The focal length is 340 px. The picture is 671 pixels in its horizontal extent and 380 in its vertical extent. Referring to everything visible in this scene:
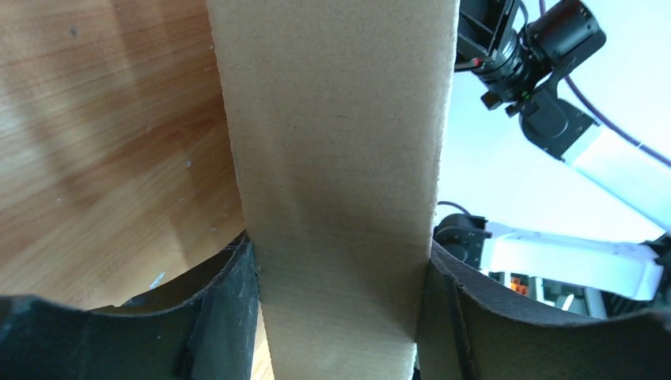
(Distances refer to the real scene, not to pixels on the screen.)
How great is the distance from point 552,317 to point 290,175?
7.1 cm

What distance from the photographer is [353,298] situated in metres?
0.115

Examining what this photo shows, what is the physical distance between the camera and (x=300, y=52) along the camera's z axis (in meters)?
0.083

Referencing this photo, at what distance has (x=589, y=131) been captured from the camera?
381mm

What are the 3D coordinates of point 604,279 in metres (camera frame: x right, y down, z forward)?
(0.326, 0.106, 0.419)

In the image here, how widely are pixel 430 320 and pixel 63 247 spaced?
4.71 inches

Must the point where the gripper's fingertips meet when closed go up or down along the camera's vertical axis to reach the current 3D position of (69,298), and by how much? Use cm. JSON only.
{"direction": "down", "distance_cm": 1.9}

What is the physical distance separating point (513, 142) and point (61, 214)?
0.736 m

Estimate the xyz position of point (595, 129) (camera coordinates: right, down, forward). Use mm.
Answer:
(285, -72, 380)

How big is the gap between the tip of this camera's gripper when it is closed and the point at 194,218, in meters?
0.073

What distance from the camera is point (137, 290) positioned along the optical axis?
0.142 m

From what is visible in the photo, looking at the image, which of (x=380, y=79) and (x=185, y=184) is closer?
(x=380, y=79)

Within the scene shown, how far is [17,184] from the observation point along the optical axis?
0.098m

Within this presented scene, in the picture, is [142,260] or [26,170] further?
[142,260]

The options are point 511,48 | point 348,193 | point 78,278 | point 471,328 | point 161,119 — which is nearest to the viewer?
point 471,328

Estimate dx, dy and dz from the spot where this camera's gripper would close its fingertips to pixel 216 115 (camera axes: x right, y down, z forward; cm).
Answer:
(-6.1, -5.6, 2.0)

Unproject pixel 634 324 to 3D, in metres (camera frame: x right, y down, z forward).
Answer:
(0.028, 0.013, 0.033)

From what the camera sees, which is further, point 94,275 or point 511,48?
point 511,48

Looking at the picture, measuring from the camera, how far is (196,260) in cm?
17.2

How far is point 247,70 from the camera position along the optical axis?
0.288 feet

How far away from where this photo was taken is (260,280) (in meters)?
0.106

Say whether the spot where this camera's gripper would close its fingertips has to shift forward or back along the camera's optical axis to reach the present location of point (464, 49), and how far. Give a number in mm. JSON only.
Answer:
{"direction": "forward", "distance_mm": 170}

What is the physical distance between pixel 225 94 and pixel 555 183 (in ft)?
2.528

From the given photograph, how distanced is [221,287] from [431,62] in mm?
73

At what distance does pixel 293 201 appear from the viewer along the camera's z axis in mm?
104

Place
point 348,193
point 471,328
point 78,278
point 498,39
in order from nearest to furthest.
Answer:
point 471,328, point 348,193, point 78,278, point 498,39

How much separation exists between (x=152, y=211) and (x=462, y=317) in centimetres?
12.9
